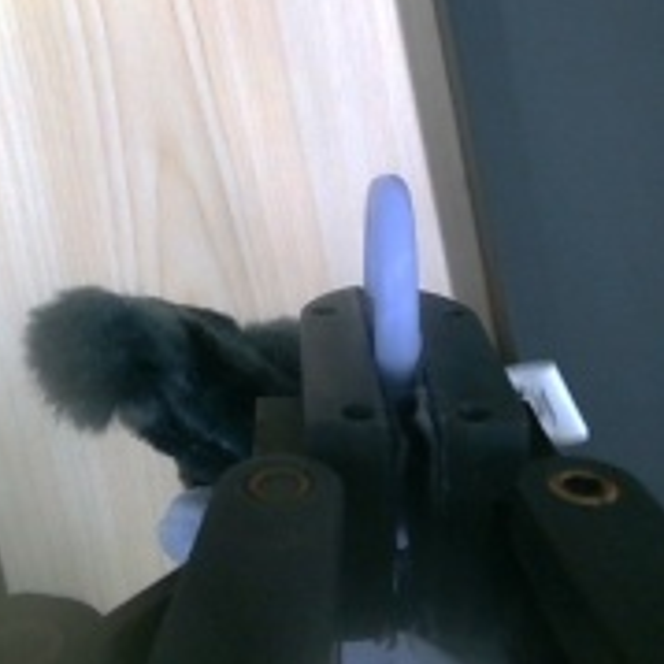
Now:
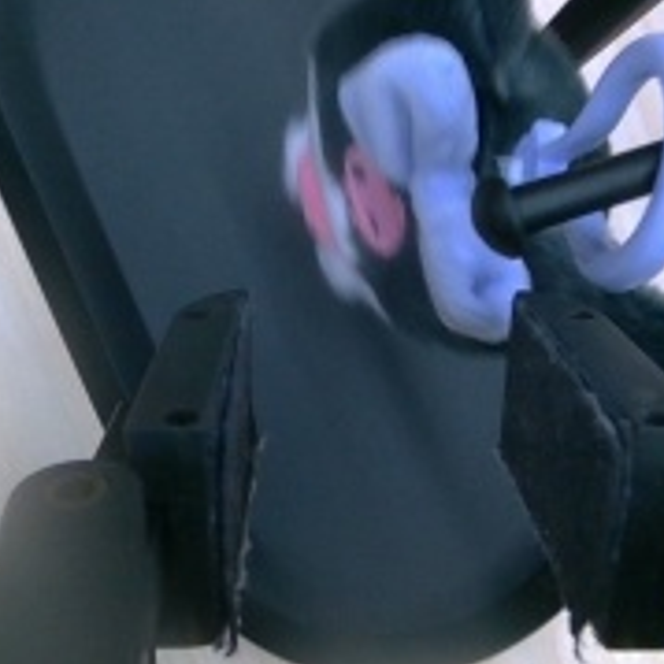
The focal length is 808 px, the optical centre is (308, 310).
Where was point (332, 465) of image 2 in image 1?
out of view
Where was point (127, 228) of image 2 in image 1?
[545, 96]
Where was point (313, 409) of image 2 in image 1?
out of view
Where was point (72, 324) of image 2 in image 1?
[447, 202]
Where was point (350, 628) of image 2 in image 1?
out of view
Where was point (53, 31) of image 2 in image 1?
out of view
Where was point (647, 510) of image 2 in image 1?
on the gripper
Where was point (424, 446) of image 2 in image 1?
out of view
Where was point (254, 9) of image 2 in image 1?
out of view
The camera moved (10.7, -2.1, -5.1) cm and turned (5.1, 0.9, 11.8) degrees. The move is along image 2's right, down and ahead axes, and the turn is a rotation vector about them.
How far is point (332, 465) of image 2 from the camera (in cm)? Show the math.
Match in image 1: out of view, so can't triangulate
Estimated depth ≈ 26.8 cm
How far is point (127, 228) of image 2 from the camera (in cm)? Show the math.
Match in image 1: (545, 96)
Lens distortion: small
Corrected for the turn = (545, 96) rotated by (-5.1, -0.9, -11.8) degrees = (486, 130)
Parallax in x = 486 - 127 = 359 px
Pixels from centre = 486 - 308 = 178 px
Depth = (focal length · move right - pixels from centre · move ahead) / parallax = (808 · 10.7 - 178 · (-5.1)) / 359 = (8645.6 - (-907.8)) / 359 = 9553.4 / 359 = 26.6 cm
